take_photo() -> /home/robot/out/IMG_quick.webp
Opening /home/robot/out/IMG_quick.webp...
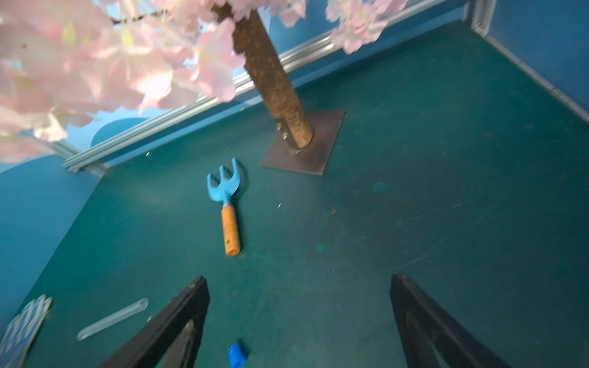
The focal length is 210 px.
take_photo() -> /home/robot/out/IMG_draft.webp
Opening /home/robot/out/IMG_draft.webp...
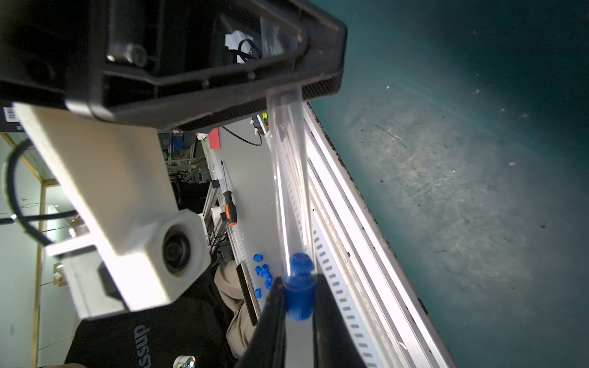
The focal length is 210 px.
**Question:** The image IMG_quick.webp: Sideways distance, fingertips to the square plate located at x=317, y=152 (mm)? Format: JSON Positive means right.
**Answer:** {"right_mm": 39}

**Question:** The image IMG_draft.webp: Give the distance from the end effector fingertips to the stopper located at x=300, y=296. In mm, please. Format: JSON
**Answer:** {"result_mm": 17}

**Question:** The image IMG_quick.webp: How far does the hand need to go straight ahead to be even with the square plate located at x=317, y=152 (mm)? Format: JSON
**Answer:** {"result_mm": 294}

